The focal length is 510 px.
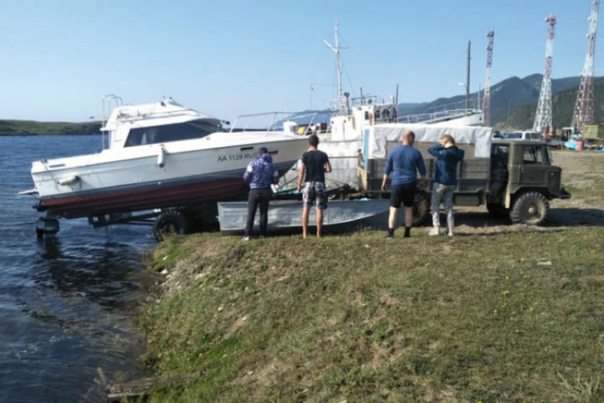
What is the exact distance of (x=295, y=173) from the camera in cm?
1470

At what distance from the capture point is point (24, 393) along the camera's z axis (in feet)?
21.7

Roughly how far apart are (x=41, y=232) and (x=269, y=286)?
10.8m

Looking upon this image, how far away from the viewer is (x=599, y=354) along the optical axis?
14.6ft

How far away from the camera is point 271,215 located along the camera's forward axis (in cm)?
1099

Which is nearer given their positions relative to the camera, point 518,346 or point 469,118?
point 518,346

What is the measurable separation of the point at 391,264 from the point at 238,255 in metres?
3.02

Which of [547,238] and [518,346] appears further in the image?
[547,238]

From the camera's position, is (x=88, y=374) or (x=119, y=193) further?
(x=119, y=193)

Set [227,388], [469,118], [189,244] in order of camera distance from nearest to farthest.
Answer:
1. [227,388]
2. [189,244]
3. [469,118]

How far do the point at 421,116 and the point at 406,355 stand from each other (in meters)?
22.6

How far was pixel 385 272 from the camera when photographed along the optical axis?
22.9ft

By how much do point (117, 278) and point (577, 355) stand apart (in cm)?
962

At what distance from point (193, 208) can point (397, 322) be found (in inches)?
370

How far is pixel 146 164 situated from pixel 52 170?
2.43 m

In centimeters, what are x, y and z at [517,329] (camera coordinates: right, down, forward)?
(212, 125, 499)

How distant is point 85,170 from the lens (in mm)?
12953

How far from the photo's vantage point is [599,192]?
17.2 m

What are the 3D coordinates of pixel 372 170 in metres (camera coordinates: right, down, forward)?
(1.71, -0.75, 12.23)

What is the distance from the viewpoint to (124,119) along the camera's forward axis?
46.6ft

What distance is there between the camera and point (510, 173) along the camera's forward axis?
39.7 feet

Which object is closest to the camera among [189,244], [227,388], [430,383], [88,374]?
[430,383]

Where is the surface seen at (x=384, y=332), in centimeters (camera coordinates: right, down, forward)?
(85, 134, 522)
